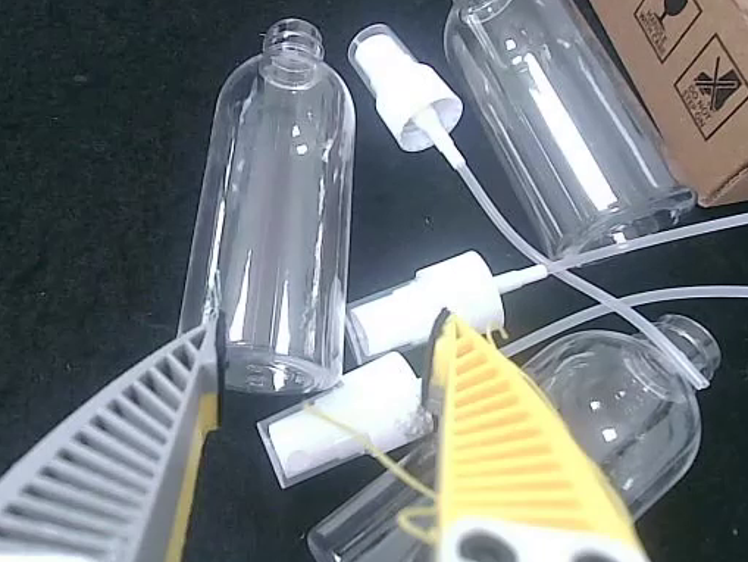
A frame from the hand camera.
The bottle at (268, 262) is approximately 0.04 m in width.
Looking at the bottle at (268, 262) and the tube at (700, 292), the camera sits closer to the bottle.
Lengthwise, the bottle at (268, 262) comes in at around 0.11 m.
